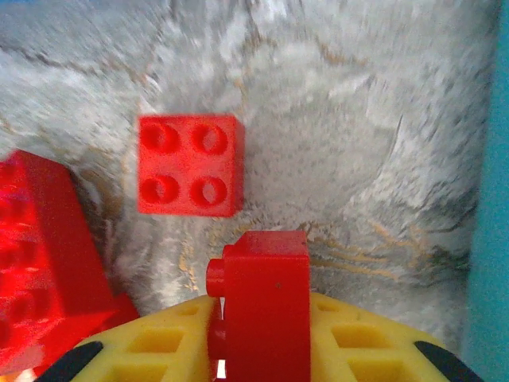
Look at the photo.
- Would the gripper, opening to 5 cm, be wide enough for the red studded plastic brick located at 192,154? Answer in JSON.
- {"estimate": true}
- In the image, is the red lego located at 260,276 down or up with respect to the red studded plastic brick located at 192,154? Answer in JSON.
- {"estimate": "down"}
